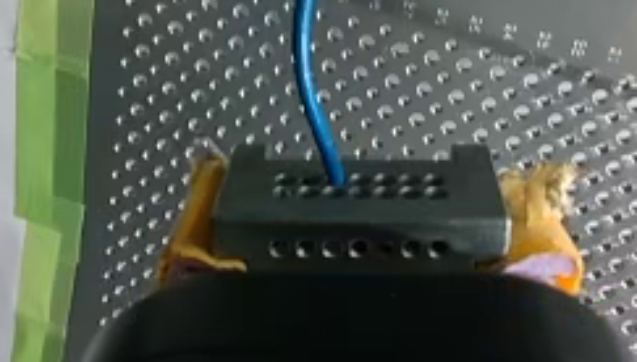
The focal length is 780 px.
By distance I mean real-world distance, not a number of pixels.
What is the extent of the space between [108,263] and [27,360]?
120mm

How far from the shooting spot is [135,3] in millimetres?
491

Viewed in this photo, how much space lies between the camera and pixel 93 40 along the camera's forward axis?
50.8cm

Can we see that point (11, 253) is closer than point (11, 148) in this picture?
No

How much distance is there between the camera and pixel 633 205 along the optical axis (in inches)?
18.41

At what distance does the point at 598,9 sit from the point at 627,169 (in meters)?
0.10

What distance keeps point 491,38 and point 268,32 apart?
13.4cm

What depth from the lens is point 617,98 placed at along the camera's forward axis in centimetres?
44.4

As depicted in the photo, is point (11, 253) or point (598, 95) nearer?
point (598, 95)

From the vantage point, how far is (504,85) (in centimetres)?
45.6

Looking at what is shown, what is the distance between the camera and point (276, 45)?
18.90 inches

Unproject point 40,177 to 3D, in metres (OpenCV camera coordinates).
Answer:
(-0.193, -0.003, 0.557)

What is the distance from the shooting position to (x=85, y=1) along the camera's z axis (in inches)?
19.62

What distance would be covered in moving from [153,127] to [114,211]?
73 mm

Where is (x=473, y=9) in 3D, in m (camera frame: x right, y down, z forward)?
(0.089, -0.099, 0.444)

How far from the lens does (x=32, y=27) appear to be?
514mm

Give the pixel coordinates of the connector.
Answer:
[355, 208]

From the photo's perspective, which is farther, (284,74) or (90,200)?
(90,200)
